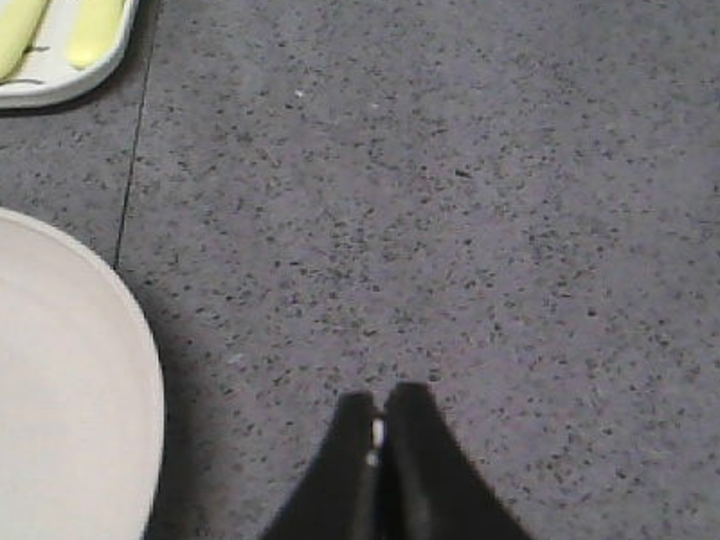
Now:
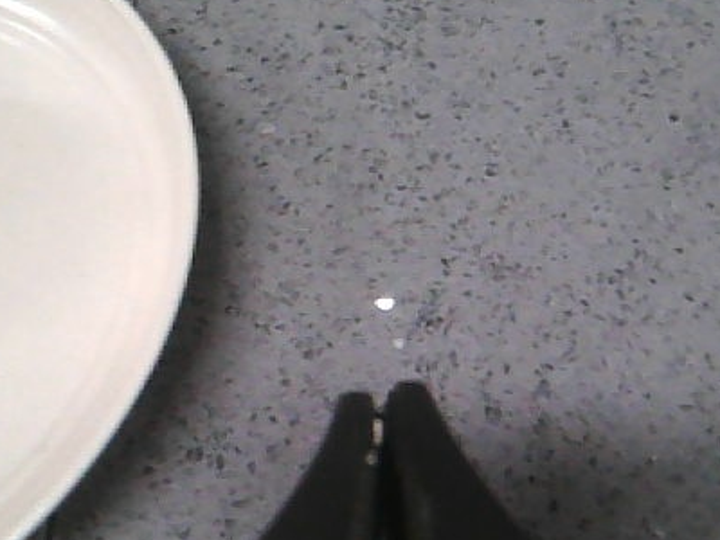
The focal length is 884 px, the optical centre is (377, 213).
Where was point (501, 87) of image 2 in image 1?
[437, 300]
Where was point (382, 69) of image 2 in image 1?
[332, 295]
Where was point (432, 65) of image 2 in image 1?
[376, 288]
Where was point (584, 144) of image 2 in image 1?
[515, 344]
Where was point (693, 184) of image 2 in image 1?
[615, 370]
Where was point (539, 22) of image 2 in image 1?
[467, 242]
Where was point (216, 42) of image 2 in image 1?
[186, 288]
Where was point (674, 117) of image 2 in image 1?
[592, 313]
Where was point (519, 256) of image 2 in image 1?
hidden
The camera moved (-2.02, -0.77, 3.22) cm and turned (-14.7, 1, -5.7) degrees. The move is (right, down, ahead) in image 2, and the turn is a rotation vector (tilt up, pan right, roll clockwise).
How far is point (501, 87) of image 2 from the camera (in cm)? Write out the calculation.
In image 1: (437, 300)
Lens distortion: small
With the camera's turn undone = (437, 300) rotated by (14.7, -1, 5.7) degrees = (424, 77)
Parallax in x = 424 - 501 = -77 px
Pixels from centre = 424 - 377 = 47 px
Depth = (focal length · move right - pixels from centre · move ahead) / parallax = (884 · (-2.02) - 47 · 3.22) / (-77) = (-1785.68 - 151.34) / (-77) = -1937.02 / (-77) = 25.2 cm
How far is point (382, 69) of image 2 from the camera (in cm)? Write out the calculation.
In image 1: (332, 295)
Lens distortion: small
With the camera's turn undone = (332, 295) rotated by (14.7, -1, 5.7) degrees = (319, 61)
Parallax in x = 319 - 382 = -63 px
Pixels from centre = 319 - 377 = -58 px
Depth = (focal length · move right - pixels from centre · move ahead) / parallax = (884 · (-2.02) - (-58) · 3.22) / (-63) = (-1785.68 - (-186.76)) / (-63) = -1598.92 / (-63) = 25.4 cm
